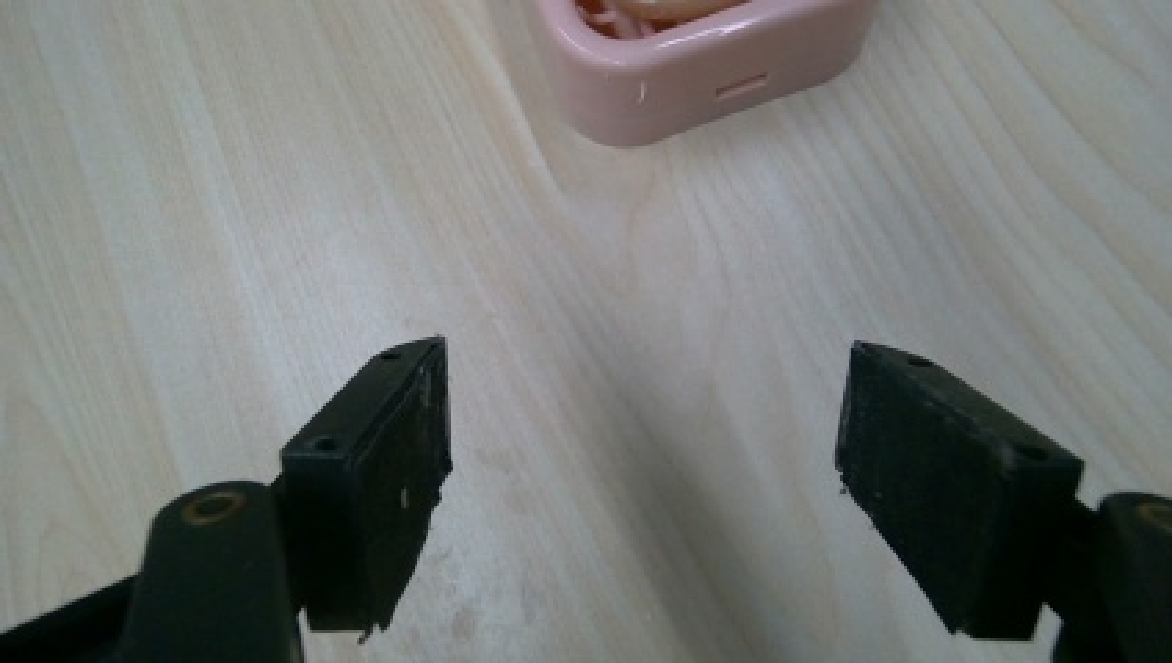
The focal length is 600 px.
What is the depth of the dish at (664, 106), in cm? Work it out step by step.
Physical size ~ 7.7 cm
Edge pixels: (548, 73), (838, 73)
Size in pixels = 838 - 548 = 290 px
Depth = focal length * physical size / size in pixels = 600 * 7.7 / 290 = 15.9 cm
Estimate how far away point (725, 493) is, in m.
0.147
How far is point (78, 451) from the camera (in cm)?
16.1
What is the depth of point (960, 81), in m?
0.159
